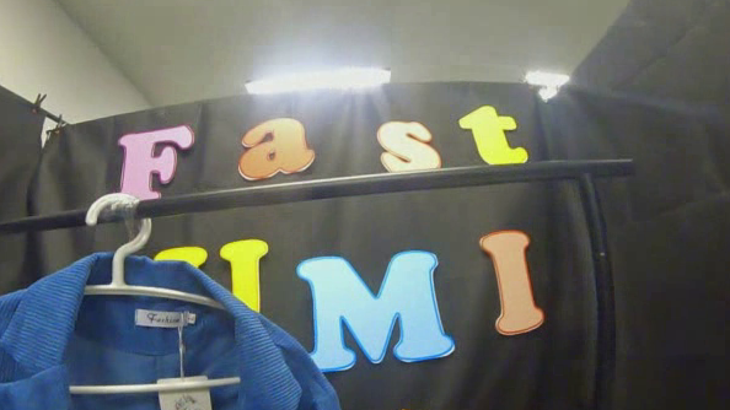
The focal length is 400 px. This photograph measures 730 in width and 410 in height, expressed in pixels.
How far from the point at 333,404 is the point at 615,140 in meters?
0.952

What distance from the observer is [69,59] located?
6.090 feet

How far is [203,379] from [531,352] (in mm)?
837

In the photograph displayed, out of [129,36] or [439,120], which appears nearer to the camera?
[439,120]

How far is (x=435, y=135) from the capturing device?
3.924ft

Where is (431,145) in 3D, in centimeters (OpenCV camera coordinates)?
(20.6, -20.5, 117.3)

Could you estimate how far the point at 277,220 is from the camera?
102.4cm

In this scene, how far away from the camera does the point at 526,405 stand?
81.8cm

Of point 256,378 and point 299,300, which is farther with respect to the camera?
point 299,300

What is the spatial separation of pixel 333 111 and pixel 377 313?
2.403 ft

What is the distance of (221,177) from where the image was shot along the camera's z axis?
1096mm

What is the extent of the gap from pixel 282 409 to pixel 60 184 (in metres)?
1.233

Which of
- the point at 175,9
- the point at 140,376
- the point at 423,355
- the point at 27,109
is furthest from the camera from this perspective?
the point at 175,9

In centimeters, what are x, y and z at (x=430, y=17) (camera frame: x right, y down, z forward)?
(50.9, -147.4, 243.9)

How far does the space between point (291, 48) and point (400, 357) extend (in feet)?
8.463

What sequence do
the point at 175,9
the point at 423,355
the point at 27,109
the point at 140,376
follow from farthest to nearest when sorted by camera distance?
the point at 175,9
the point at 27,109
the point at 423,355
the point at 140,376

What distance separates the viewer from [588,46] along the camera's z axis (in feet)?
8.606

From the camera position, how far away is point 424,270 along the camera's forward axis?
93.8cm

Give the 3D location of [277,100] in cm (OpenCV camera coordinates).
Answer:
(-28.1, -40.4, 125.7)

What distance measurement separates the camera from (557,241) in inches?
39.23

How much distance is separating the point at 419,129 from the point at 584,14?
228.9 cm

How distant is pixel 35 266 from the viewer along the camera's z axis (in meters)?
0.864

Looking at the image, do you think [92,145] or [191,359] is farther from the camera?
[92,145]
